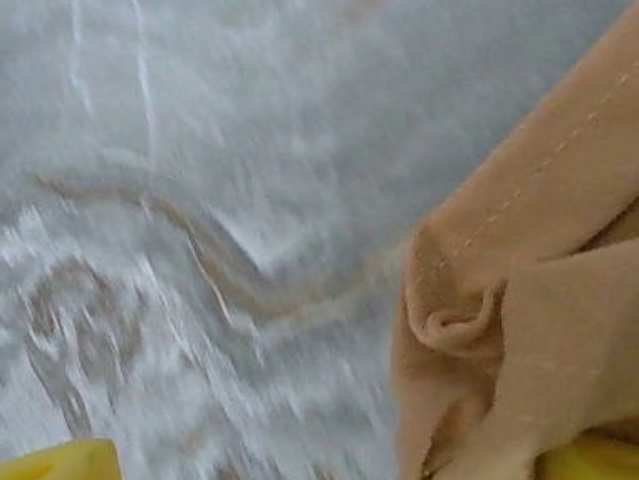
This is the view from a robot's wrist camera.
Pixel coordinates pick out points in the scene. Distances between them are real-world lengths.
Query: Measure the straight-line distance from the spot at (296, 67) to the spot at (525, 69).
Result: Approximately 4.4 cm
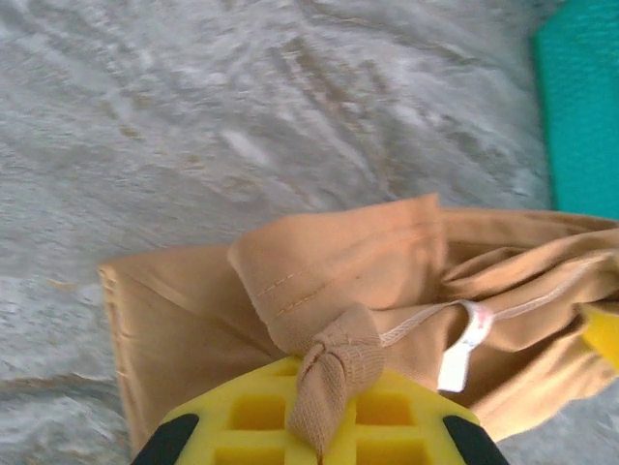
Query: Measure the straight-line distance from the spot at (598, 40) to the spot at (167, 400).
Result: Approximately 48.0 cm
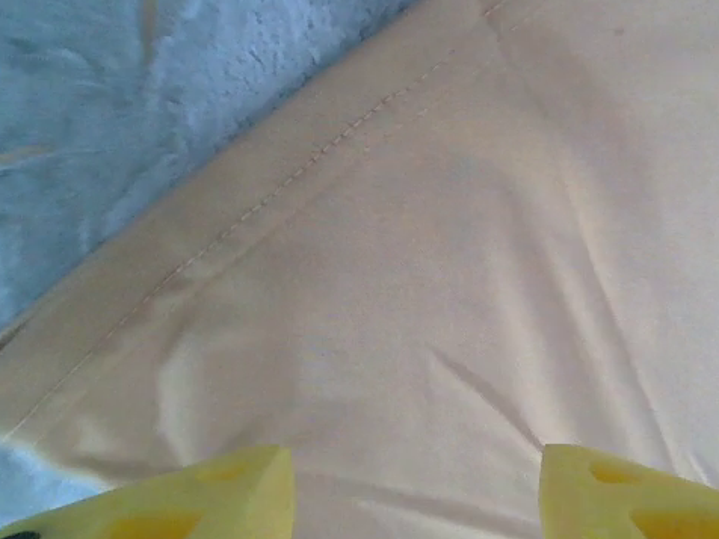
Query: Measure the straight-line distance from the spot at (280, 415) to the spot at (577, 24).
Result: Approximately 11.2 cm
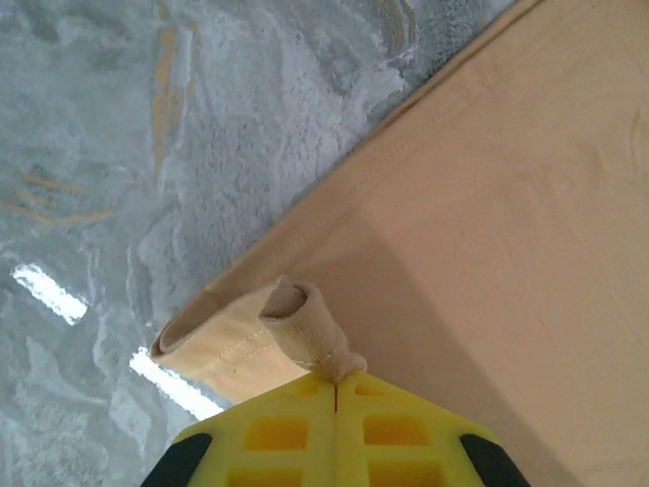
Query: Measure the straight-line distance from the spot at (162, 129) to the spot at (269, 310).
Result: Approximately 9.0 cm
